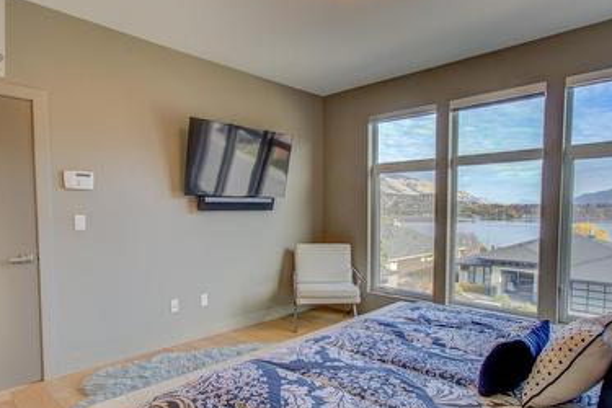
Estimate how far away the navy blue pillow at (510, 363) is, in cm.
130.7
